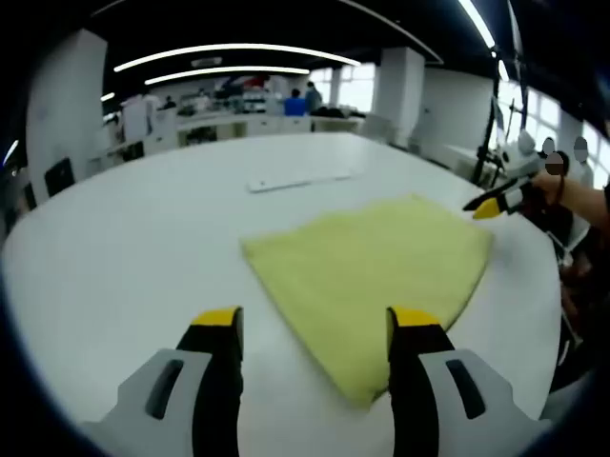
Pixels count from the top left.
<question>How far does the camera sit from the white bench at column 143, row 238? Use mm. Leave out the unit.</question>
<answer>221</answer>
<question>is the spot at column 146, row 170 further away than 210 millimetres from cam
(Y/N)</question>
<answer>Y</answer>
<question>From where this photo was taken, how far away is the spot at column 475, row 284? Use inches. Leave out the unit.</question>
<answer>7.4</answer>
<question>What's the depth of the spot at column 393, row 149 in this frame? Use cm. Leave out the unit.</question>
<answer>85.5</answer>
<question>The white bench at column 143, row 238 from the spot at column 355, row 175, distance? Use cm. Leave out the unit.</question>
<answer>45.0</answer>
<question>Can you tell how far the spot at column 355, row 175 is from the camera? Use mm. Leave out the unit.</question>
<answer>468</answer>
